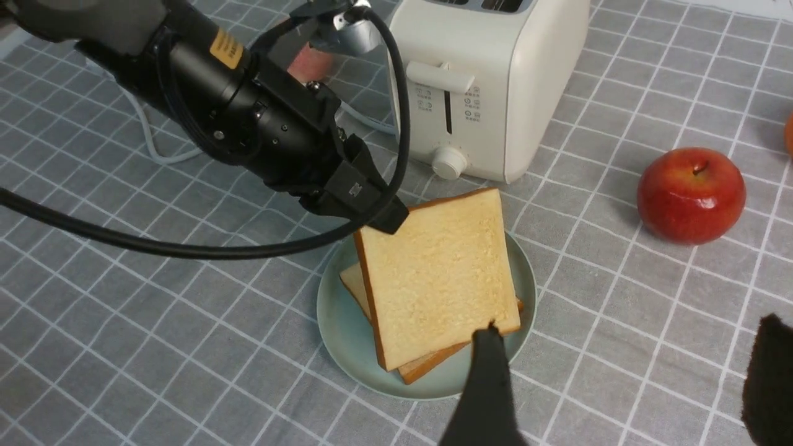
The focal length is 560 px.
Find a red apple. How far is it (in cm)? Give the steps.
Location: (692, 188)
Edges: (691, 147), (691, 244)
Size in pixels = 244 - 147 = 97 px
Real size ~ 7.8 cm
Distance = focal length * real size / size in pixels = 560 * 7.8 / 97 = 45.0 cm
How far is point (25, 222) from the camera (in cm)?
61.9
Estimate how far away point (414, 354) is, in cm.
42.7
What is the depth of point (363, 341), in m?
0.47
